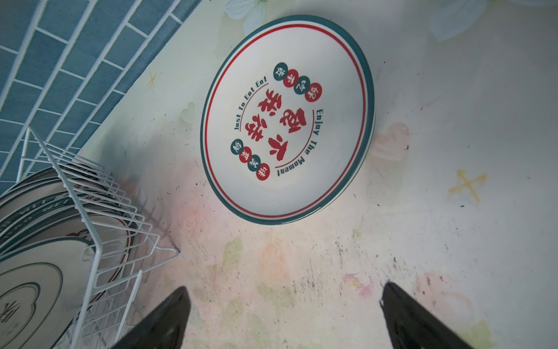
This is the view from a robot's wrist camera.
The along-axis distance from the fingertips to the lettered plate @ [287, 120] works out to 16.0 centimetres.
